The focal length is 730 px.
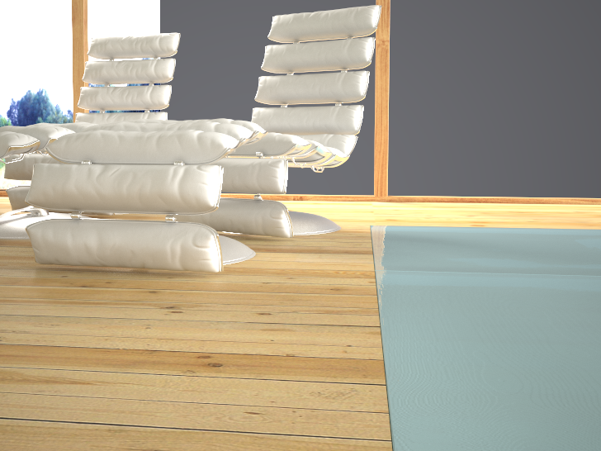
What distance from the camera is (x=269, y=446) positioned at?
90 centimetres

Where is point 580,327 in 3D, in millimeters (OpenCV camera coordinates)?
(552, 200, 1488)

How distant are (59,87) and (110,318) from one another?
25.2m

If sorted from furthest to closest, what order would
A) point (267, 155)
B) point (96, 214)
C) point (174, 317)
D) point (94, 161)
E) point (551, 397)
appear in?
point (96, 214)
point (267, 155)
point (94, 161)
point (174, 317)
point (551, 397)

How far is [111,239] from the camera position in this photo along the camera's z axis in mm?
1959

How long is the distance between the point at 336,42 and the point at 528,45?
1.58 m

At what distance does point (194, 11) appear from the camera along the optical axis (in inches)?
173

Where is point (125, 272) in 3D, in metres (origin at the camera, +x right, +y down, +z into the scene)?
(-0.49, 0.13, 2.03)

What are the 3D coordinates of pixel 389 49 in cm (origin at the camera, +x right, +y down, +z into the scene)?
(52, -104, 431)

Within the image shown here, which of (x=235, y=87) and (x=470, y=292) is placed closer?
(x=470, y=292)

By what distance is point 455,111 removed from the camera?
4339 millimetres

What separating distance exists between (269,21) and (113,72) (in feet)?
3.29

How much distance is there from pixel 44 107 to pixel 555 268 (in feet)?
79.7

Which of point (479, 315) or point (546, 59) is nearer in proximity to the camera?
point (479, 315)

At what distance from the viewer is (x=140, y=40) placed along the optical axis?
403 centimetres

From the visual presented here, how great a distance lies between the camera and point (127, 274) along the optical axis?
1993mm

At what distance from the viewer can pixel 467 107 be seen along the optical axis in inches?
171

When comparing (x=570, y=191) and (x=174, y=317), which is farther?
(x=570, y=191)

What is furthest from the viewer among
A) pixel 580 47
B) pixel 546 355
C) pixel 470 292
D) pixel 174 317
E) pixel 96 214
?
pixel 580 47

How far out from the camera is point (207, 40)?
14.5 feet

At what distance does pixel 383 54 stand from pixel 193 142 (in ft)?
8.38

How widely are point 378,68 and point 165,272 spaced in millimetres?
2661

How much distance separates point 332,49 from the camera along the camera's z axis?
3.22 m
